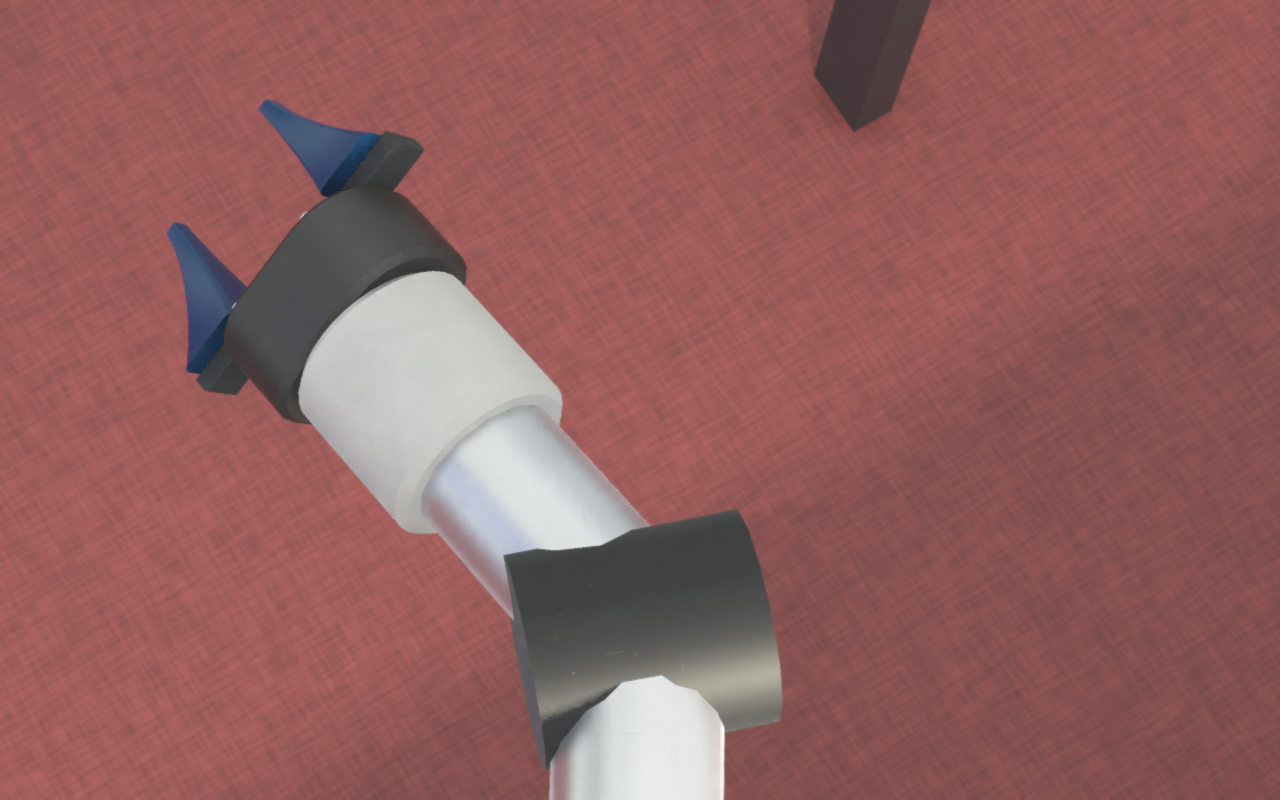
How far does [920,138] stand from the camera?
1.917 m

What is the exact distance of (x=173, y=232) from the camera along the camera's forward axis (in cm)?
83.6

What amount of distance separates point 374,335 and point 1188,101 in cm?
127.1

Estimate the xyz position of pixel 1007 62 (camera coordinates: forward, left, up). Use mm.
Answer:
(1938, -259, 238)

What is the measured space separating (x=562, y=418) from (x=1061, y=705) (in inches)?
14.98

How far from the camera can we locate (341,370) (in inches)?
30.31

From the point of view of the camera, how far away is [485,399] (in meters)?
0.757

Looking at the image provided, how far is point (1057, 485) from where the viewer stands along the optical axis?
6.062 ft

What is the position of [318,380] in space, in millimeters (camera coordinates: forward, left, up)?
(775, 91, 5)

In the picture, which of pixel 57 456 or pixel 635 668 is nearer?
pixel 635 668

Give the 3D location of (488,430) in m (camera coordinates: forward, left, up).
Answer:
(0.759, 0.042, -0.008)

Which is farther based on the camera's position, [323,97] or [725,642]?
[323,97]

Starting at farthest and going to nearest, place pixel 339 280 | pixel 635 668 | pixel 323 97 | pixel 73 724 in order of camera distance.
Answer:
pixel 323 97
pixel 73 724
pixel 339 280
pixel 635 668

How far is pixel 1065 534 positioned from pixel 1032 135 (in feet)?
0.944

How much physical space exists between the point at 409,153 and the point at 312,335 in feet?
0.208

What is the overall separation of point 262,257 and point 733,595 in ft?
3.877

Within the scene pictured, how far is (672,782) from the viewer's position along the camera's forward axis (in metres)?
0.712

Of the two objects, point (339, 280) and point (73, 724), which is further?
point (73, 724)

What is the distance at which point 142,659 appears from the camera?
70.00 inches

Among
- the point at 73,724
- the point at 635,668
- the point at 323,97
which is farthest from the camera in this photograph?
the point at 323,97

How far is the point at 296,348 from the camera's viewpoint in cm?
78.2

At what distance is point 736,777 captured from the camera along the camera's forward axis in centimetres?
177.7

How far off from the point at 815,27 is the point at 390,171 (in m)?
1.169
